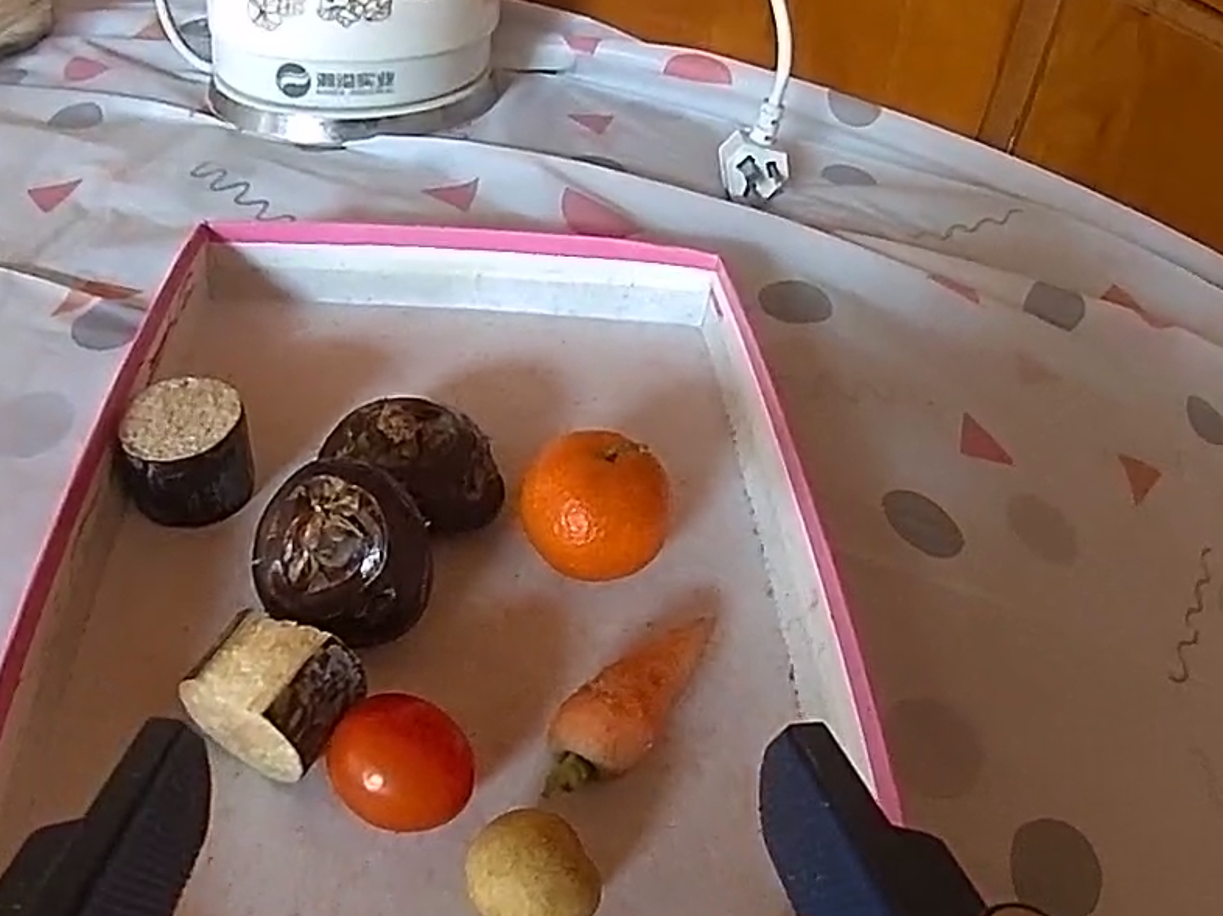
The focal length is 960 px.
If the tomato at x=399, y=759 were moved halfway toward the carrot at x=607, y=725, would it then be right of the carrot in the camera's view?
No.
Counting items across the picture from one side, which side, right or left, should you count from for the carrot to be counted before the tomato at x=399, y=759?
Right.
